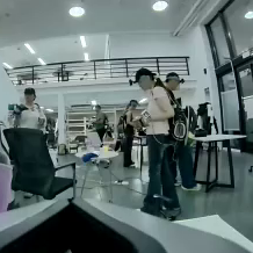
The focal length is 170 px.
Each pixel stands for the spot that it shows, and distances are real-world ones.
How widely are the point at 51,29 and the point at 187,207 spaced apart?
7007mm

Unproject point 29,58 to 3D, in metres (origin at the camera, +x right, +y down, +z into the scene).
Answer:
(-4.000, -2.935, 6.348)

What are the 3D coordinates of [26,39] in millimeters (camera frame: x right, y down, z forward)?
(-3800, -3475, 5665)

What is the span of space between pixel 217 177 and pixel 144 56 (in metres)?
5.523

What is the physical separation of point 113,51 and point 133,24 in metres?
1.410

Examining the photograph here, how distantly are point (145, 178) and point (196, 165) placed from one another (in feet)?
3.045

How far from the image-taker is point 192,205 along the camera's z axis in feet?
7.003

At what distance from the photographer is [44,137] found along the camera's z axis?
126.3 cm

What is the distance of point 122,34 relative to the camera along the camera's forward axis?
6.941 m

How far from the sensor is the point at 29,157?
1.352 metres

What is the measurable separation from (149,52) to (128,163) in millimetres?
4790

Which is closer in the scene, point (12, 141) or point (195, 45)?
point (12, 141)

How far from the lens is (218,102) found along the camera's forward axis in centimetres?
608.7

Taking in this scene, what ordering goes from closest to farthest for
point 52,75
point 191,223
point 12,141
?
1. point 191,223
2. point 12,141
3. point 52,75

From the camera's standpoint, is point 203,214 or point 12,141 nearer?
point 12,141

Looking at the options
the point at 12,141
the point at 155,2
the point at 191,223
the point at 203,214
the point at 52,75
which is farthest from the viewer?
the point at 52,75

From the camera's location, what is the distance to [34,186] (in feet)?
4.416

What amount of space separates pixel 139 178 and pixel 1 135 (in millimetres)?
2575

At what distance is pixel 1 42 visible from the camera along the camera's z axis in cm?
535.4

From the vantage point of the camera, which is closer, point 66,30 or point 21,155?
point 21,155

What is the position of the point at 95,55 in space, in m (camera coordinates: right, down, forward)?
(-1.197, -3.026, 7.032)

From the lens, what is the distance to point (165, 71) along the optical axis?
7080 mm

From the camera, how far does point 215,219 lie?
0.880m
